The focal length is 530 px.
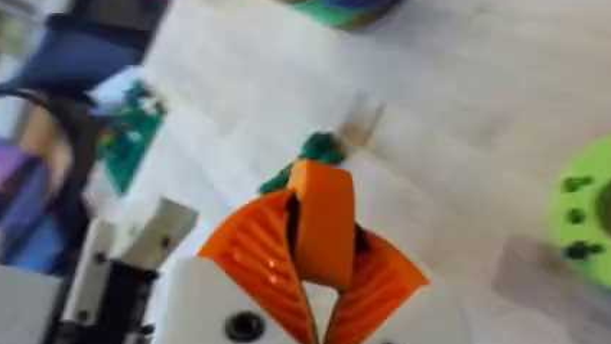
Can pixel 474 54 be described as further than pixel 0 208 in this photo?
No

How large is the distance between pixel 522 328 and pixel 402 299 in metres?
0.201

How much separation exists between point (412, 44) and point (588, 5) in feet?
0.481

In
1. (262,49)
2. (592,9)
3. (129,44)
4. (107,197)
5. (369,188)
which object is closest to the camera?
(592,9)

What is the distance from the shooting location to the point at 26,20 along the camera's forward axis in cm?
213.7

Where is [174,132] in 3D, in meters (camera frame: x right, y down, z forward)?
(-0.190, -0.057, 0.769)

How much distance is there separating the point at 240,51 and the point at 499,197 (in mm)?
433

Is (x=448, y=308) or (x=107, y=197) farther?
(x=107, y=197)

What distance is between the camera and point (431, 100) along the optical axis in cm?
43.0

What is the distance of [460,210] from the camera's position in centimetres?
37.7

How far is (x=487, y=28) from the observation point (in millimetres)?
410

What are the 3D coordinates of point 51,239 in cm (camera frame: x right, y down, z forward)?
(-43.0, 11.4, 89.5)

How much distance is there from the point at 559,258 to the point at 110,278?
29.4 cm

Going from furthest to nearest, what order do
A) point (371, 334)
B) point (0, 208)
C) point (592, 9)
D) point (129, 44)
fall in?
point (0, 208), point (129, 44), point (592, 9), point (371, 334)

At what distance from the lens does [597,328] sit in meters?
0.287

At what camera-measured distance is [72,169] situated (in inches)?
50.85

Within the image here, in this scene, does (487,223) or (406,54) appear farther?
(406,54)

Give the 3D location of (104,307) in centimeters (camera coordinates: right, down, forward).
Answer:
(-13.7, 9.3, 36.0)

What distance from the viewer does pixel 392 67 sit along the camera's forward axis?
0.475m

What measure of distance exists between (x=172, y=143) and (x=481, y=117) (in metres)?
0.493

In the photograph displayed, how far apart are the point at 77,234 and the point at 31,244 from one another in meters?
0.139

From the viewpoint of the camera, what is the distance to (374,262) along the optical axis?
0.169 metres

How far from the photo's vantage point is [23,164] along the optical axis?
1.572m
